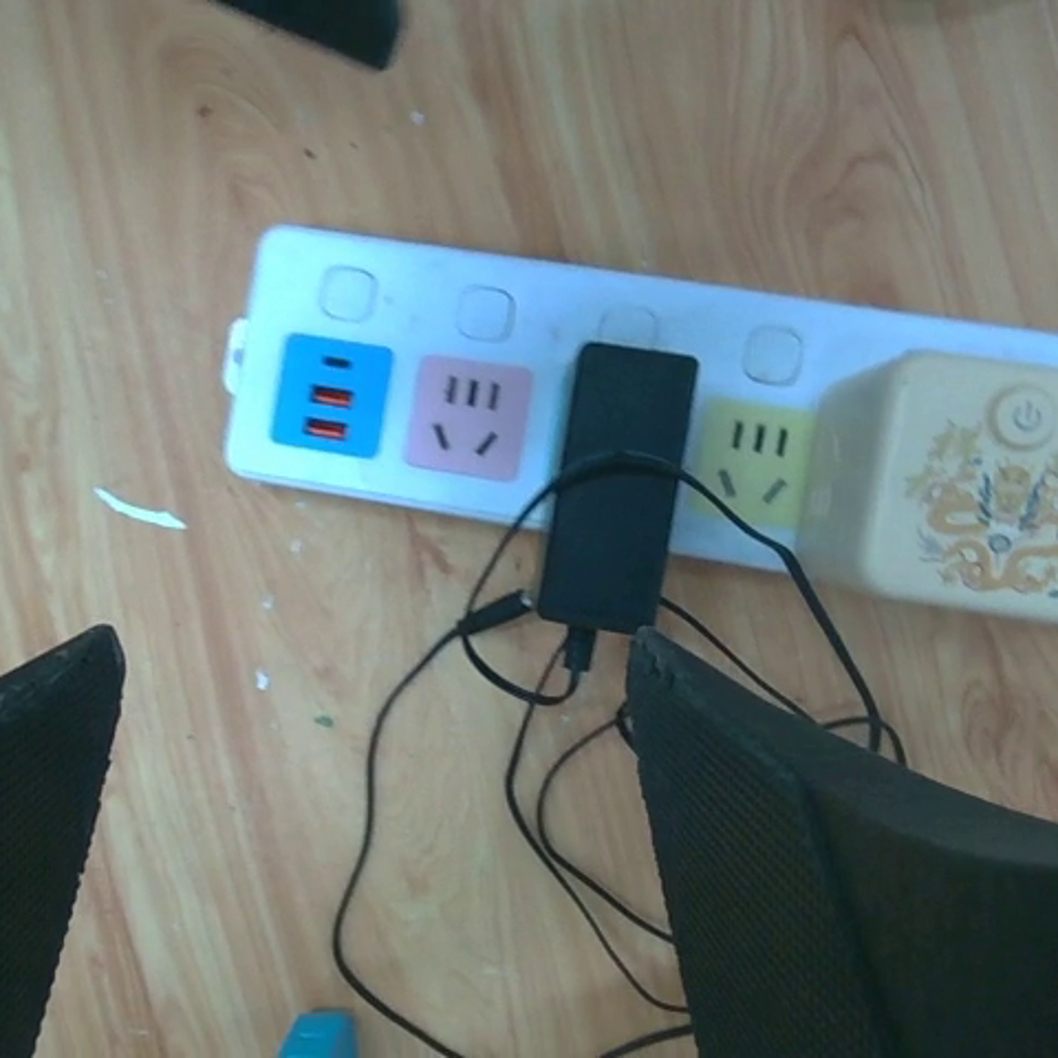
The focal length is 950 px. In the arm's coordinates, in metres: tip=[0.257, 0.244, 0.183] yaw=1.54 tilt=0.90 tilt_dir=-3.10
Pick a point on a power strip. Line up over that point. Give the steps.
Power strip: pixel (402, 347)
Going straight down, the gripper lands at: (436, 597)
Gap right in the image ≈ -0.009 m
Gap up in the image ≈ 0.076 m
Image right, in the arm's axes = (cos(yaw), sin(yaw)) = (cos(1.54), sin(1.54)) = (0.031, 1.000)
Image up, in the arm's axes = (-sin(yaw), cos(yaw)) = (-1.000, 0.031)
Move = gap right * image right + gap up * image up = -0.009 * (0.031, 1.000) + 0.076 * (-1.000, 0.031) = (-0.076, -0.007) m
Target = tip + move = (0.257, 0.244) + (-0.076, -0.007) = (0.181, 0.237) m
Length of the move = sqrt((-0.076)^2 + (-0.007)^2) = 0.076 m
Lined up to begin with (within 0.02 m)? 0.076 >= 0.02, so no
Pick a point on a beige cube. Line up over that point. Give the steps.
Beige cube: pixel (979, 452)
Going straight down, the gripper lands at: (436, 597)
Gap right in the image ≈ 0.126 m
Gap up in the image ≈ 0.038 m
Image right, in the arm's axes = (cos(yaw), sin(yaw)) = (cos(1.54), sin(1.54)) = (0.031, 1.000)
Image up, in the arm's axes = (-sin(yaw), cos(yaw)) = (-1.000, 0.031)
Move = gap right * image right + gap up * image up = 0.126 * (0.031, 1.000) + 0.038 * (-1.000, 0.031) = (-0.034, 0.127) m
Target = tip + move = (0.257, 0.244) + (-0.034, 0.127) = (0.223, 0.371) m
Length of the move = sqrt((-0.034)^2 + 0.127^2) = 0.131 m
Lined up to begin with (within 0.02 m)? 0.131 >= 0.02, so no
